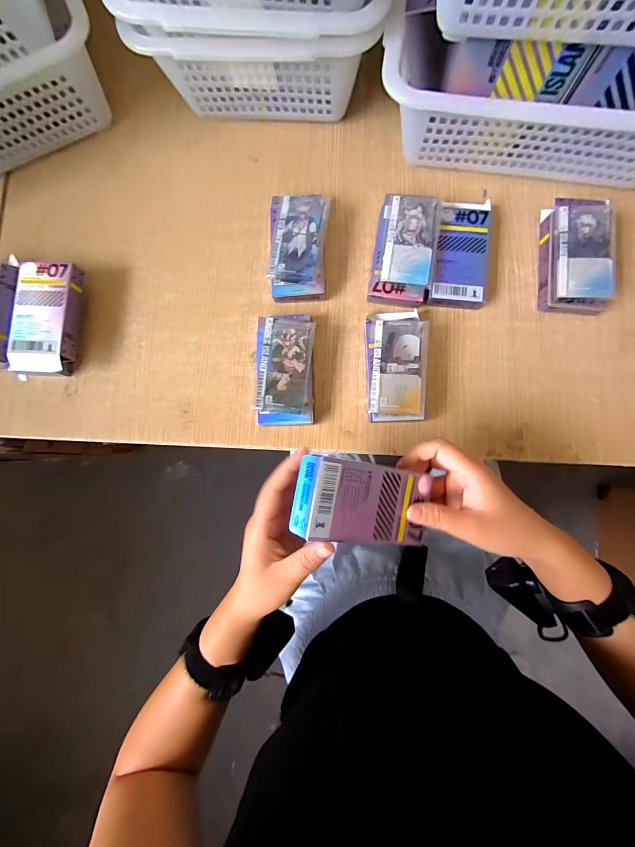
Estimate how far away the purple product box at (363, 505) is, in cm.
25.5
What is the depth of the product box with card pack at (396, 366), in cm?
35.6
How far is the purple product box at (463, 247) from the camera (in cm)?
36.9
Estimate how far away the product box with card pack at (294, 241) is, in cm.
37.7
